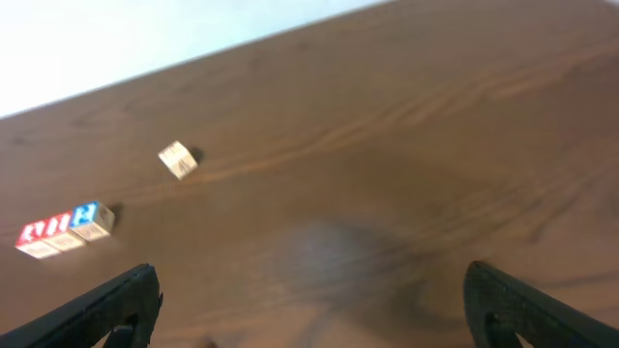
To check whether a tray fits between them, you run a ruler from the white soccer-ball block at x=177, y=159 toward the cube at x=61, y=238. Which way in the picture does it point, left or right? Return JSON. -> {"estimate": "left"}
If a vertical line is drawn on the image halfway between the cube at x=61, y=238 and the white soccer-ball block at x=177, y=159, is the cube at x=61, y=238 to its left or right? Return JSON. -> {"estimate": "left"}
